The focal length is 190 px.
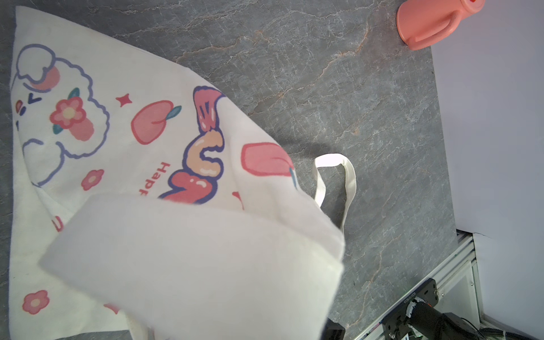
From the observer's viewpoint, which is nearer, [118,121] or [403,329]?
[118,121]

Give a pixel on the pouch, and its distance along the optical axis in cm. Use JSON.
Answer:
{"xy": [118, 141], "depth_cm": 23.3}

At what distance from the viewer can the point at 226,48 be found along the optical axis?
30.3 cm

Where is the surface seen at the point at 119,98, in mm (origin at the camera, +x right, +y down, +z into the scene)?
(-192, -81, 238)

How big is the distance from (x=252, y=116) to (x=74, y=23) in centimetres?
24.1

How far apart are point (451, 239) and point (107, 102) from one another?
83.7 centimetres

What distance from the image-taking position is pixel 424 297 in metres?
0.50

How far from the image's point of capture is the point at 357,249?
419 mm

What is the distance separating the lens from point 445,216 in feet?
1.78

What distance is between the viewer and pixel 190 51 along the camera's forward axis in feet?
0.93

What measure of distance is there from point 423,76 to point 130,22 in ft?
2.06

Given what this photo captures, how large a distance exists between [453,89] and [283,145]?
0.50 metres

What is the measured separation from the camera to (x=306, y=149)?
0.36 meters

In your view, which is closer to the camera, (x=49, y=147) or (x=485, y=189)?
(x=49, y=147)

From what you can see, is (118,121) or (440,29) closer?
(118,121)

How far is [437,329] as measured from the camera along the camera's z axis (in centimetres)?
39.6

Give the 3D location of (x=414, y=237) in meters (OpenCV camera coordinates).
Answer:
(0.364, 0.169, 0.492)

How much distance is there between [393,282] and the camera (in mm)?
465
